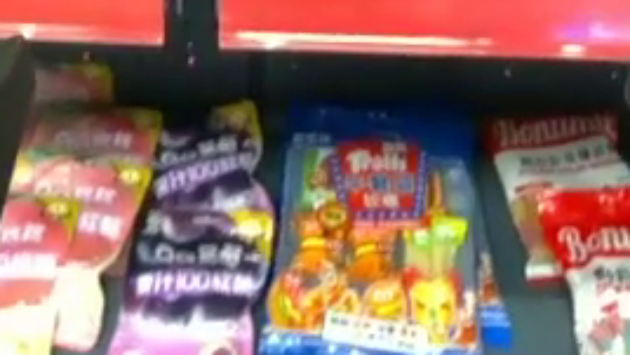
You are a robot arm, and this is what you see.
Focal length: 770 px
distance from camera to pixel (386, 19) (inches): 9
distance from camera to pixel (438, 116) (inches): 27
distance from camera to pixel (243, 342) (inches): 22
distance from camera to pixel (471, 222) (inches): 24
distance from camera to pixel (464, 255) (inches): 24
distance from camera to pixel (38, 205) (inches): 24
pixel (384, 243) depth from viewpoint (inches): 23
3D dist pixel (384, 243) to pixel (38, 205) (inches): 11
